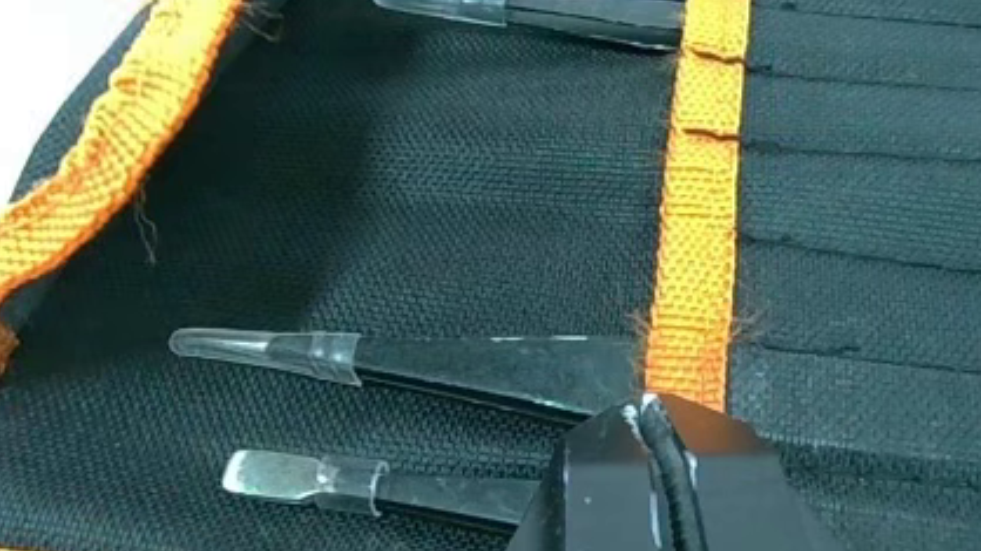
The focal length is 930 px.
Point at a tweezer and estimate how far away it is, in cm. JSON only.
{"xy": [639, 22], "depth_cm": 14.1}
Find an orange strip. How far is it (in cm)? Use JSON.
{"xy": [686, 338], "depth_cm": 11.1}
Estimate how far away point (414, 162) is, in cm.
13.1
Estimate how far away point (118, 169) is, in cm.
11.1
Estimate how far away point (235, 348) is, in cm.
11.4
